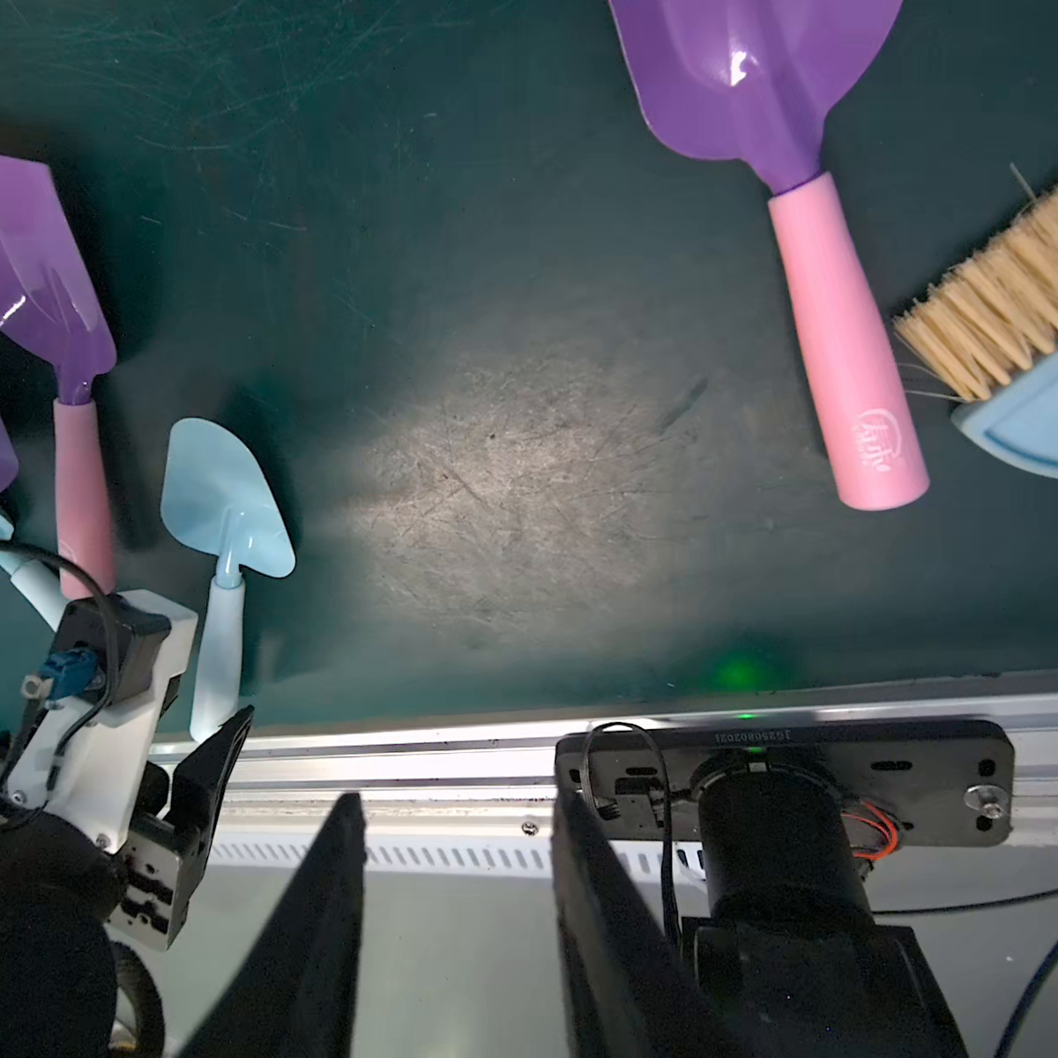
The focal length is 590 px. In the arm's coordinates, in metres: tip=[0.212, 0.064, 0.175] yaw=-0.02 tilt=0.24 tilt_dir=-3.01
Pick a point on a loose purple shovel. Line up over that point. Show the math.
Loose purple shovel: pixel (780, 117)
Going straight down, the gripper lands at: (549, 423)
Gap right in the image ≈ 0.059 m
Gap up in the image ≈ 0.099 m
Image right, in the arm's axes = (cos(yaw), sin(yaw)) = (cos(-0.02), sin(-0.02)) = (1.000, -0.020)
Image up, in the arm's axes = (-sin(yaw), cos(yaw)) = (0.020, 1.000)
Move = gap right · image right + gap up · image up = 0.059 · (1.000, -0.020) + 0.099 · (0.020, 1.000) = (0.061, 0.098) m
Target = tip + move = (0.212, 0.064) + (0.061, 0.098) = (0.273, 0.162) m
Distance to move = √(0.061² + 0.098²) = 0.115 m
Lined up before the move (within 0.02 m)? 0.115 ≥ 0.02, so no
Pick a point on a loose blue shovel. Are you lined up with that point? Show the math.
Loose blue shovel: pixel (225, 515)
Going straight down, the gripper lands at: (549, 423)
Gap right in the image ≈ -0.155 m
Gap up in the image ≈ -0.058 m
Image right, in the arm's axes = (cos(yaw), sin(yaw)) = (cos(-0.02), sin(-0.02)) = (1.000, -0.020)
Image up, in the arm's axes = (-sin(yaw), cos(yaw)) = (0.020, 1.000)
Move = gap right · image right + gap up · image up = -0.155 · (1.000, -0.020) + (-0.058) · (0.020, 1.000) = (-0.156, -0.055) m
Target = tip + move = (0.212, 0.064) + (-0.156, -0.055) = (0.056, 0.009) m
Distance to move = √((-0.156)² + (-0.055)²) = 0.165 m
Lined up (within 0.02 m)? 0.165 ≥ 0.02, so no
